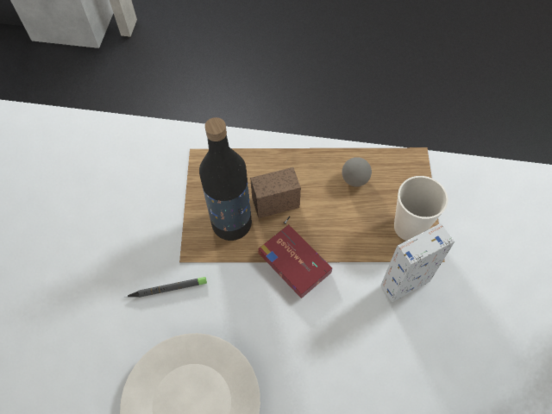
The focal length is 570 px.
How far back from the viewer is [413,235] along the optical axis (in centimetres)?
101.9

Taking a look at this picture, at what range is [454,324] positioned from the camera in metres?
0.97

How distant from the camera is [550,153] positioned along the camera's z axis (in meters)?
1.96

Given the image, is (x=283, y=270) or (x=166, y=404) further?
(x=283, y=270)

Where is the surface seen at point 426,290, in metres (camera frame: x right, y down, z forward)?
(0.267, 0.148, 1.006)

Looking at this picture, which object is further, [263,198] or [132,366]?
[263,198]

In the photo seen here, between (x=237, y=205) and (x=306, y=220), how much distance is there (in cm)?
17.6

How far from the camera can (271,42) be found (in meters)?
2.22

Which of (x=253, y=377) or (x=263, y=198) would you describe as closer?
(x=253, y=377)

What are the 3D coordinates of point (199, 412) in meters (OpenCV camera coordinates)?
(-0.122, 0.329, 0.906)

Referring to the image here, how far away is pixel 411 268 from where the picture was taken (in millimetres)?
869

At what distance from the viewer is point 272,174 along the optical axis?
103.4cm

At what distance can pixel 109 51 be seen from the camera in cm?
220.6

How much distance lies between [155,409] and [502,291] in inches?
24.65

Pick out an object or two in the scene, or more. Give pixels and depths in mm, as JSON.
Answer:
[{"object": "box", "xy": [295, 260], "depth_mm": 1009}, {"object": "bottle", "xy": [225, 185], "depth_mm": 887}]

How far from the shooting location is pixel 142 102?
2.08 metres

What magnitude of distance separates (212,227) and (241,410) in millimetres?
329

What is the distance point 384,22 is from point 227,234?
155.4 cm
